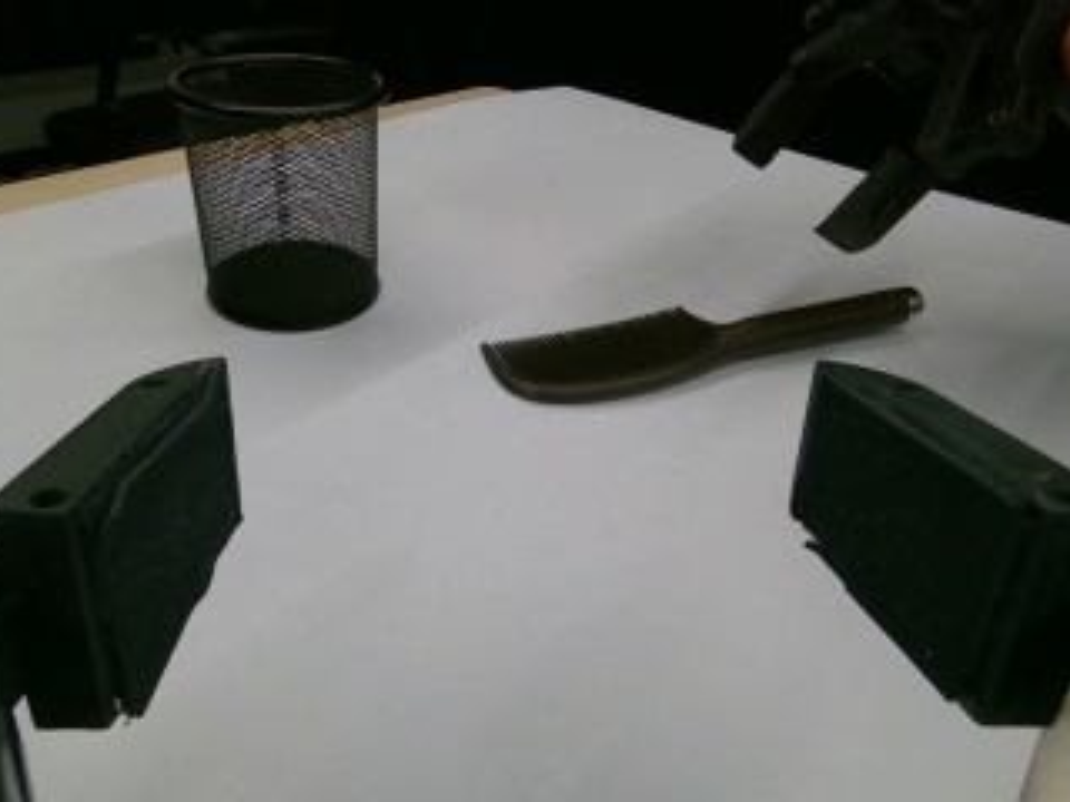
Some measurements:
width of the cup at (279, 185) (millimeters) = 75
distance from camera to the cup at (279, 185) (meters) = 0.290
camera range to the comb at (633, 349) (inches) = 12.9
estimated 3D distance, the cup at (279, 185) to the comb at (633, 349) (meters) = 0.167
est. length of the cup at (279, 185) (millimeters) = 125
